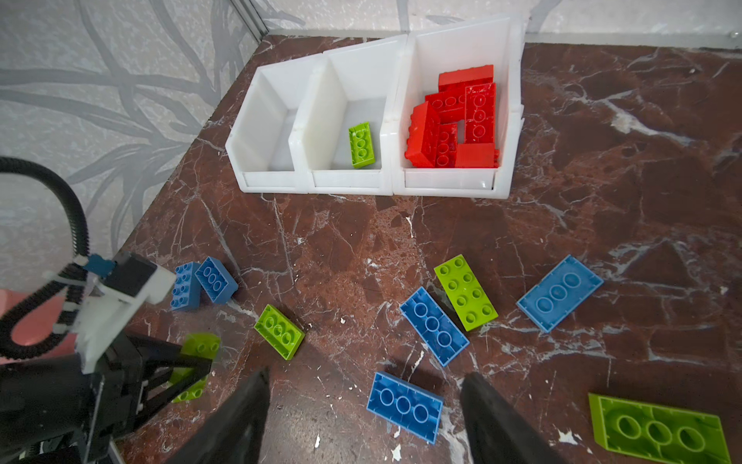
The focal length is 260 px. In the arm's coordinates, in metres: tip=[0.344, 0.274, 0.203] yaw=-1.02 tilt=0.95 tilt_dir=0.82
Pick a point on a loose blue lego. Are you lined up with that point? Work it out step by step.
Loose blue lego: at (403, 405)
Where the gripper would land if lowered vertically: (427, 369)
Error right in the picture ≈ -0.023 m
Error up in the picture ≈ -0.027 m
Picture right, in the arm's axes = (cos(yaw), sin(yaw)) = (cos(-1.02), sin(-1.02)) = (0.523, -0.852)
Picture up, in the arm's axes = (-sin(yaw), cos(yaw)) = (0.852, 0.523)
Move = error right × picture right + error up × picture up = -0.023 × (0.523, -0.852) + (-0.027) × (0.852, 0.523) = (-0.035, 0.005) m
Target = tip + move = (0.344, 0.274) + (-0.035, 0.005) = (0.309, 0.279) m
Length of the move = √((-0.035)² + 0.005²) = 0.035 m
Lined up (within 0.02 m)? 0.035 ≥ 0.02, so no
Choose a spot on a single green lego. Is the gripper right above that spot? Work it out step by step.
Single green lego: at (361, 144)
Where the gripper would land if lowered vertically: (427, 369)
Error right in the picture ≈ -0.057 m
Error up in the picture ≈ 0.268 m
Picture right, in the arm's axes = (cos(yaw), sin(yaw)) = (cos(-1.02), sin(-1.02)) = (0.523, -0.852)
Picture up, in the arm's axes = (-sin(yaw), cos(yaw)) = (0.852, 0.523)
Move = error right × picture right + error up × picture up = -0.057 × (0.523, -0.852) + 0.268 × (0.852, 0.523) = (0.199, 0.189) m
Target = tip + move = (0.344, 0.274) + (0.199, 0.189) = (0.543, 0.463) m
Length of the move = √(0.199² + 0.189²) = 0.274 m
Lined up (within 0.02 m)? 0.274 ≥ 0.02, so no
